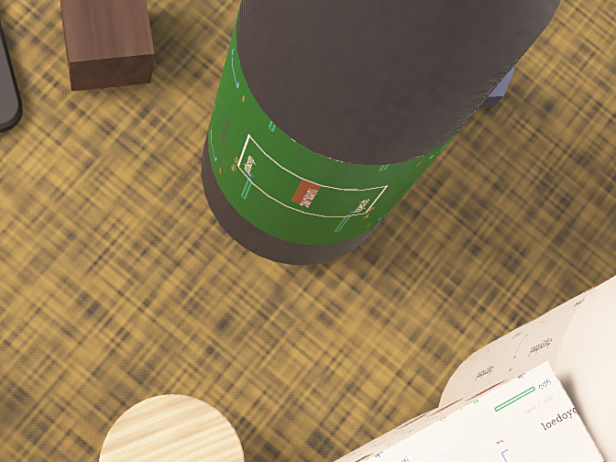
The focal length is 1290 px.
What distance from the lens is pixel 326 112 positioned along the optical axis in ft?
1.286

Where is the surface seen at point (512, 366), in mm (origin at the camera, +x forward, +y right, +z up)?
(473, 75, -49)

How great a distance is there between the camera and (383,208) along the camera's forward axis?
1.660 feet

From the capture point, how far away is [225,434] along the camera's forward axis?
1.645ft

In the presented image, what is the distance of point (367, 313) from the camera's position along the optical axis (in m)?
0.577

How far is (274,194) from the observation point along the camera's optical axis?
48.7 cm

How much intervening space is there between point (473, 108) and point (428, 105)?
0.108ft

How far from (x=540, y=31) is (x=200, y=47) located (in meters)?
0.261

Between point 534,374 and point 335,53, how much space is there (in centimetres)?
11.8

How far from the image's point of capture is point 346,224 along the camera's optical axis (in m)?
0.509

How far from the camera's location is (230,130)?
47.9 centimetres

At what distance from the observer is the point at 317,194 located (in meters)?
0.468

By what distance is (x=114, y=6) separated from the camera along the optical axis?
55.5 centimetres

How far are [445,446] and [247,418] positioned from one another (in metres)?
0.187

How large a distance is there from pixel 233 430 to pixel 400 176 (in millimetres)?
124

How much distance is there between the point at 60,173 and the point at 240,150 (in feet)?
0.410

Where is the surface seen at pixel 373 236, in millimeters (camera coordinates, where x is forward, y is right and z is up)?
(586, 30, -2)

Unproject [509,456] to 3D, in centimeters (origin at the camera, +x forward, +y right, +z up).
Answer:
(38.6, 6.0, -6.7)
